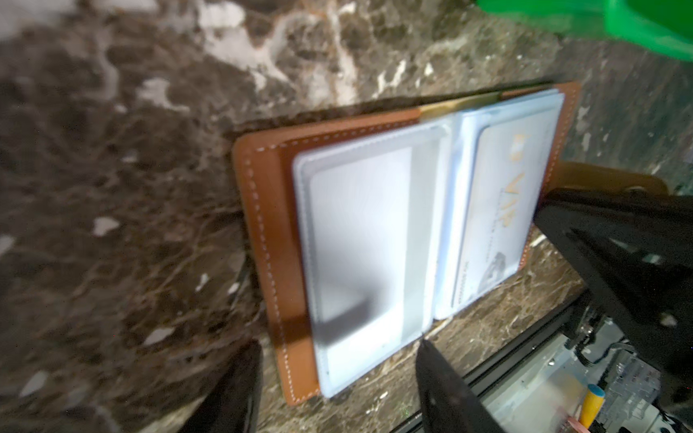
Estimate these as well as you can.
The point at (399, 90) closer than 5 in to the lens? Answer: Yep
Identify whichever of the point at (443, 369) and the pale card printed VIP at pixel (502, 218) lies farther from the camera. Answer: The pale card printed VIP at pixel (502, 218)
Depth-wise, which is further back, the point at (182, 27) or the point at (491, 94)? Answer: The point at (491, 94)
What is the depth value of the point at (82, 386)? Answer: About 2.8 in
